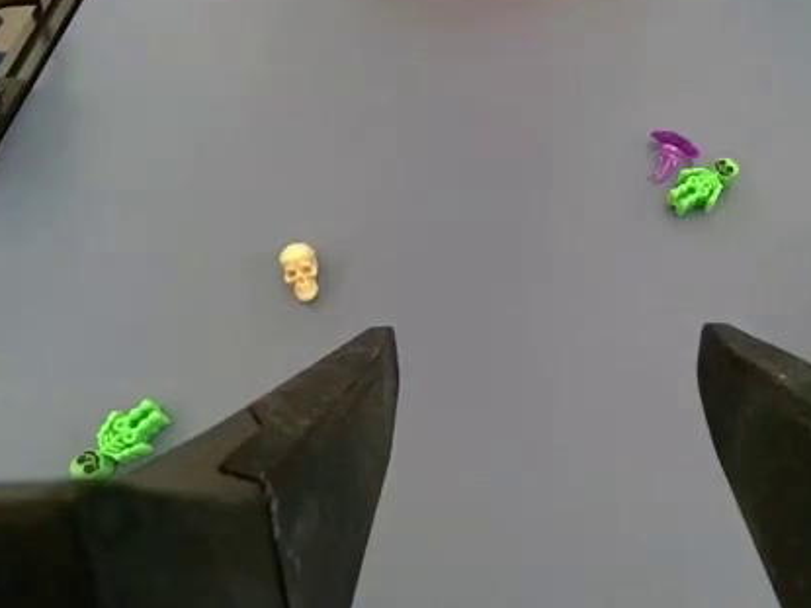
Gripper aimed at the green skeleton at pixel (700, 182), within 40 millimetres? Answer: nope
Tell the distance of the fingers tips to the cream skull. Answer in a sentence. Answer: The distance separating the cream skull from the fingertips is 174 millimetres.
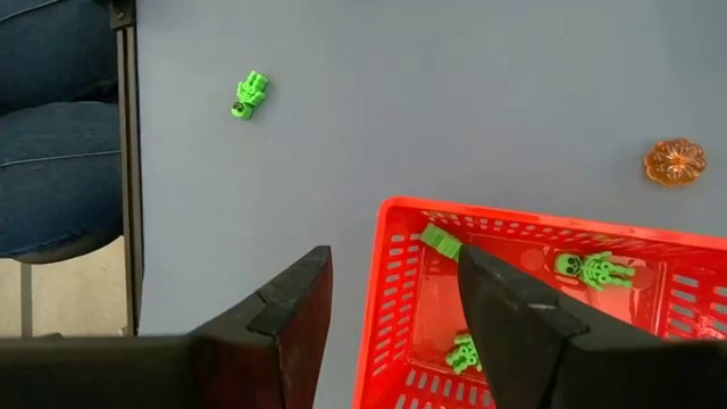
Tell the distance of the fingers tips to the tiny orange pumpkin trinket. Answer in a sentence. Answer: The distance separating the tiny orange pumpkin trinket from the fingertips is 160 millimetres.
